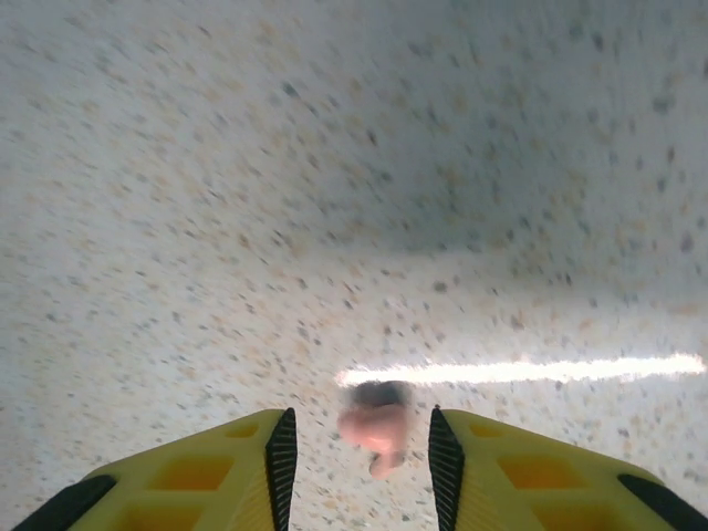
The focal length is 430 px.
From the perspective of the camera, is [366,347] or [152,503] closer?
[152,503]

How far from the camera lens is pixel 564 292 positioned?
0.12m

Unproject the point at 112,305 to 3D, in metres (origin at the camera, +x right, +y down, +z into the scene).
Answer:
(-0.102, 0.015, 0.180)

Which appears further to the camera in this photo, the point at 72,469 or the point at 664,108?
the point at 72,469

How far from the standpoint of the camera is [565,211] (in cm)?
11.3

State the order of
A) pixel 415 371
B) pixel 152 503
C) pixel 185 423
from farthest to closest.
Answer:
1. pixel 185 423
2. pixel 415 371
3. pixel 152 503

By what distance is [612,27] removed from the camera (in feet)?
0.33

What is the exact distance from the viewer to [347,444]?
158mm

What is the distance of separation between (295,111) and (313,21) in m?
0.03

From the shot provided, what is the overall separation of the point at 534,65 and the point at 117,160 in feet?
0.47

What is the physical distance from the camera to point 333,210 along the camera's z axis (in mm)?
135

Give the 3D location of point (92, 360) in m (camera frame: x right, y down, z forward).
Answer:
(-0.119, 0.041, 0.193)

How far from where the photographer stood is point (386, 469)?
0.15m

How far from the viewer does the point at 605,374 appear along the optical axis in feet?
0.40

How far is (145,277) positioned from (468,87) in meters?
0.14

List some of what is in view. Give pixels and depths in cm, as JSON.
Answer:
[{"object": "blurred pink earbud", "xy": [376, 429], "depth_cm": 14.7}]

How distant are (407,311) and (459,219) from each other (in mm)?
33

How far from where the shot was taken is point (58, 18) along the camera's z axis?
0.494 ft
